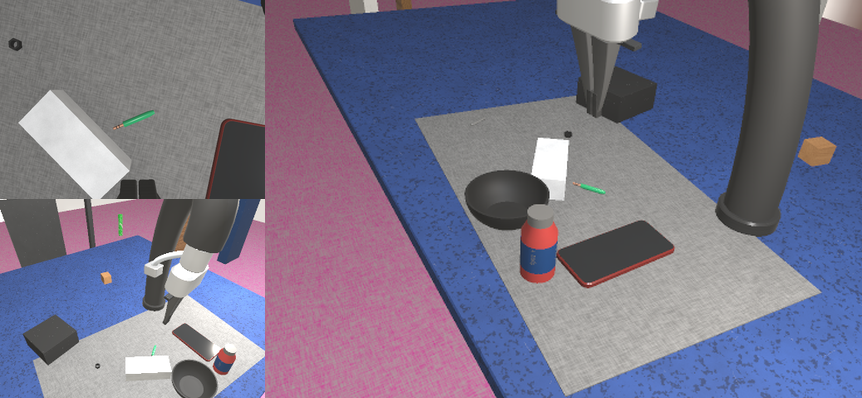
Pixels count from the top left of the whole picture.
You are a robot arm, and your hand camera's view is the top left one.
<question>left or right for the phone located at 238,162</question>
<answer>Relative to the end effector, the phone located at 238,162 falls on the right.</answer>
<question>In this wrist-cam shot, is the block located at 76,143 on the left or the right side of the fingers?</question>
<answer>In this image, the block located at 76,143 sits on the gripper's left.</answer>
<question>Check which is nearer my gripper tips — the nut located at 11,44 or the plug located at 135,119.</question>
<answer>Between the nut located at 11,44 and the plug located at 135,119, the end effector is closest to the plug.</answer>
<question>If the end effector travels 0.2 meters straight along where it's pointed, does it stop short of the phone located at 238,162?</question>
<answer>No</answer>
